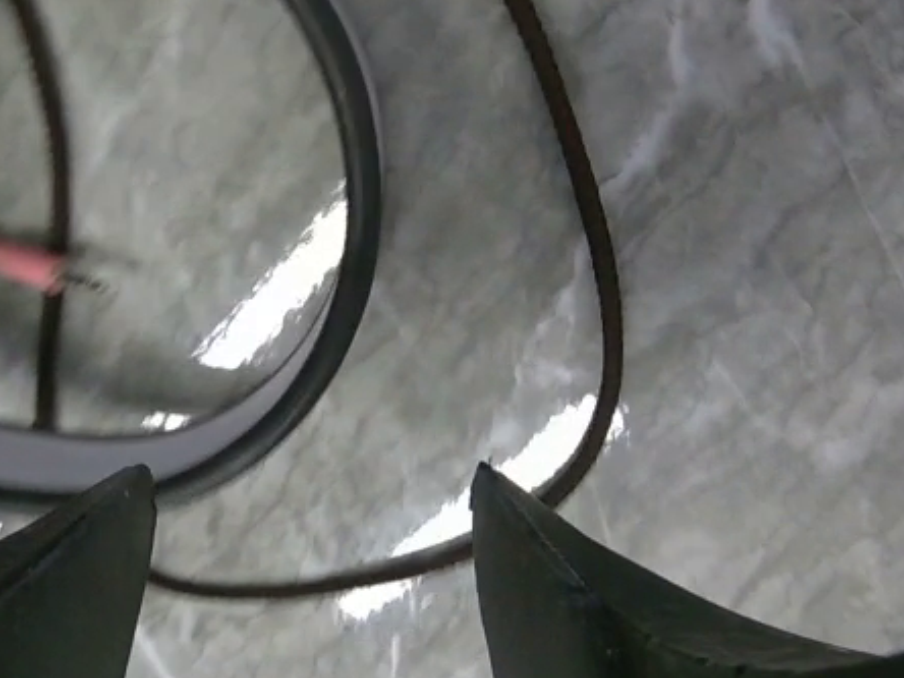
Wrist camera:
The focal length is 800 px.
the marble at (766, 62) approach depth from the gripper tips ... 2.5 inches
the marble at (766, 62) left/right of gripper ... right
